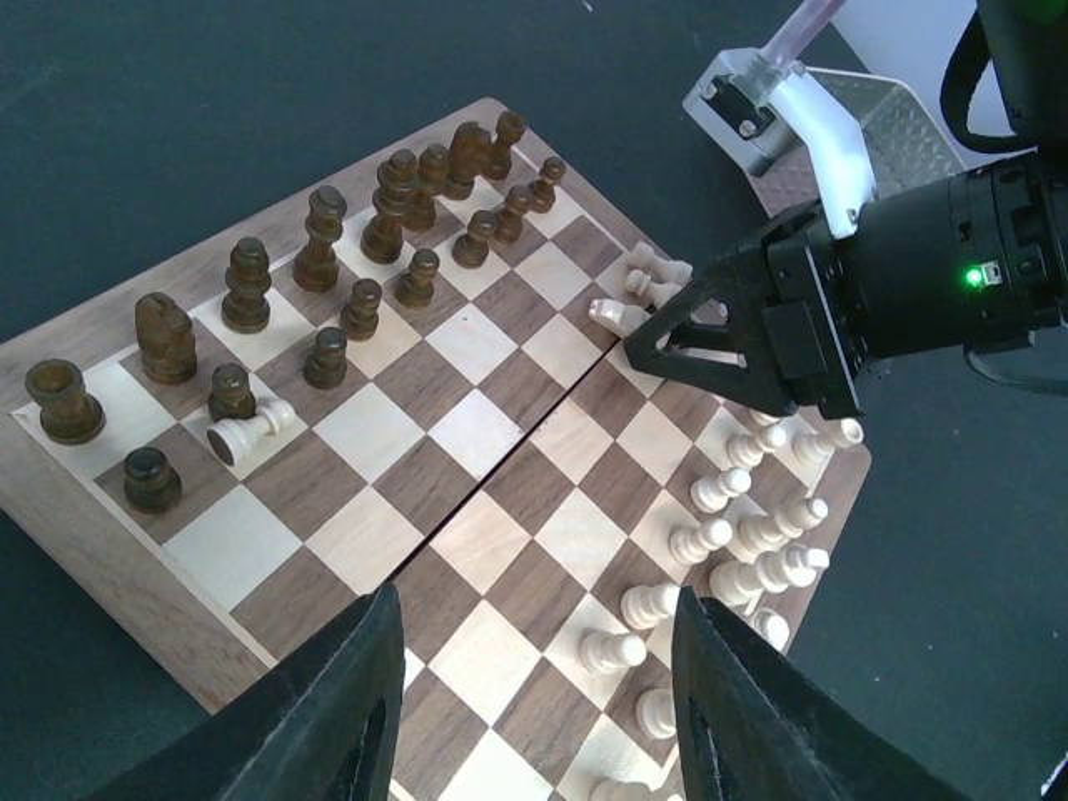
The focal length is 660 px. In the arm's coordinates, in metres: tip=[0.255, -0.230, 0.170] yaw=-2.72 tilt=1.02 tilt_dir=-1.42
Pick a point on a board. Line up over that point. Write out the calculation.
Board: pixel (503, 541)
Going straight down, the gripper lands at: (368, 707)
Error right in the image ~ 0.043 m
Error up in the image ~ 0.059 m
Image right, in the arm's axes = (cos(yaw), sin(yaw)) = (cos(-2.72), sin(-2.72)) = (-0.912, -0.409)
Image up, in the arm's axes = (-sin(yaw), cos(yaw)) = (0.409, -0.912)
Move = error right * image right + error up * image up = 0.043 * (-0.912, -0.409) + 0.059 * (0.409, -0.912) = (-0.015, -0.071) m
Target = tip + move = (0.255, -0.230) + (-0.015, -0.071) = (0.240, -0.301) m
Distance to move = sqrt((-0.015)**2 + (-0.071)**2) = 0.073 m
Lined up to begin with (within 0.02 m)? 0.073 >= 0.02, so no
